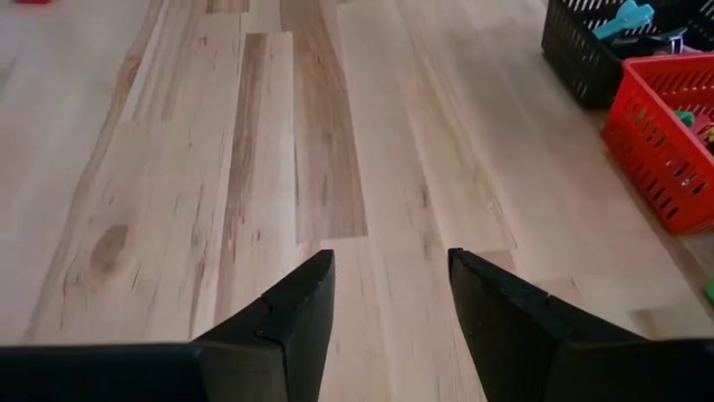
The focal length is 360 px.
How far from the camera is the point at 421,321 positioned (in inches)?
7.58

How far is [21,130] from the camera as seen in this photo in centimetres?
26.6

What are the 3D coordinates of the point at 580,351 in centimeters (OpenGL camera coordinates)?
(3.2, -2.2, -5.3)

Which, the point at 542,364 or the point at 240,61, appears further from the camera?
the point at 240,61

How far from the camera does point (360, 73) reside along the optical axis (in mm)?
312

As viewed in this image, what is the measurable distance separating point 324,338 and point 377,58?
0.285 metres

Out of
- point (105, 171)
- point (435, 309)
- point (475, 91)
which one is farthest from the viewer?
point (475, 91)

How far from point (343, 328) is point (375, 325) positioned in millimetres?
17

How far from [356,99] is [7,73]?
294mm

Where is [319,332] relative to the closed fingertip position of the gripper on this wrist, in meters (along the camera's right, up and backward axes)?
(-0.021, -0.012, 0.025)

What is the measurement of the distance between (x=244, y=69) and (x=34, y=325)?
0.747 ft

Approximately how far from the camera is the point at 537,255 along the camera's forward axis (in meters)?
0.215

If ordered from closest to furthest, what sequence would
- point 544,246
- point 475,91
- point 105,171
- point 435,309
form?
point 435,309 → point 544,246 → point 105,171 → point 475,91

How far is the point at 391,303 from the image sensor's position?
19.8 cm

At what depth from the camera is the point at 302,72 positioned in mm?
311

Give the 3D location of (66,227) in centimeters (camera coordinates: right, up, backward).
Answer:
(-18.3, -1.6, -22.1)

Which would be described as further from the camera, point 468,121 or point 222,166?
point 468,121

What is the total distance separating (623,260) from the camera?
0.213 m

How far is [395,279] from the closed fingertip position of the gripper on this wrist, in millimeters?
100

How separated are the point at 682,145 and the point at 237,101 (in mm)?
295

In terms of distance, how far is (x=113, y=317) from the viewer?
0.192 metres

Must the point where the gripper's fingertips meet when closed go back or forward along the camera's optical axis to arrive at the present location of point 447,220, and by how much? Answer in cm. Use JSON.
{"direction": "forward", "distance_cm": 11.9}

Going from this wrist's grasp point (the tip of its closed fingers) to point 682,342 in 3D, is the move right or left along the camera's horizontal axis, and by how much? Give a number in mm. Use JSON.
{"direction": "right", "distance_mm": 23}

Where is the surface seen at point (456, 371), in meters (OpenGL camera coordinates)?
(0.046, -0.084, -0.178)

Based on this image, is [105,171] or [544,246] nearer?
[544,246]

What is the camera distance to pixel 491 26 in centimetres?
35.7

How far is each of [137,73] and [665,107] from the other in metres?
0.383
